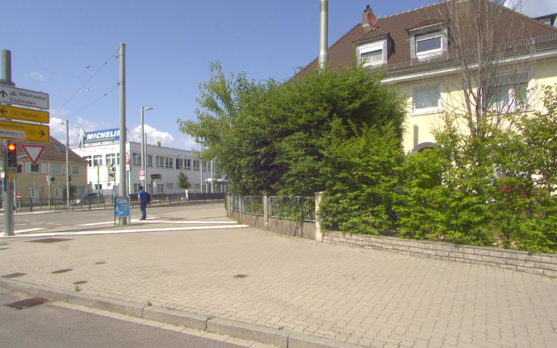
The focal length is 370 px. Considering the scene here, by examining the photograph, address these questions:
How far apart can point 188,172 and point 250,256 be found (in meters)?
73.4

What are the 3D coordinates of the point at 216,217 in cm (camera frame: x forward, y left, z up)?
(1953, 330, -222)

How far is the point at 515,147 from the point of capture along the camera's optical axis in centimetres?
628

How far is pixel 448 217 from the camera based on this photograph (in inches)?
274

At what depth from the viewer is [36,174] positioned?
47.1 meters

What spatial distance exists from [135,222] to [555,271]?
53.7 ft

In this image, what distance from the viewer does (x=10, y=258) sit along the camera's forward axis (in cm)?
781

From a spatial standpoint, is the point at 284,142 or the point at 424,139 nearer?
the point at 284,142

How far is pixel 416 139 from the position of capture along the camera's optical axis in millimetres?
17363

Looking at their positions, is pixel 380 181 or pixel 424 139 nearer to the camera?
pixel 380 181

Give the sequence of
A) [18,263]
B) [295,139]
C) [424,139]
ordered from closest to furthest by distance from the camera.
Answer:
[18,263], [295,139], [424,139]

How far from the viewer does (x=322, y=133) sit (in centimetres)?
975

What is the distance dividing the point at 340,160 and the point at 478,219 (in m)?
3.12

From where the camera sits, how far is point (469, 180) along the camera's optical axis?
6989 millimetres

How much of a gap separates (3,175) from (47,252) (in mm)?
39972

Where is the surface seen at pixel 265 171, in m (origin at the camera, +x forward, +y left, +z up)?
(12.64, 0.45, 0.09)

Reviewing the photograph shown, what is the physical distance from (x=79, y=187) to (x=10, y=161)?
34.0 feet

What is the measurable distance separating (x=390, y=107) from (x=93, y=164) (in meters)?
65.0

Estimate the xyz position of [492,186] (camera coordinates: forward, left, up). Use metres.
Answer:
(6.49, -3.53, -0.21)

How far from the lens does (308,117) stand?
994 cm

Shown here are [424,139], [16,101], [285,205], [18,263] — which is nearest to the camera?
[18,263]

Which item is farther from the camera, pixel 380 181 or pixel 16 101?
pixel 16 101

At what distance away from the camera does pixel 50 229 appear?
46.7ft
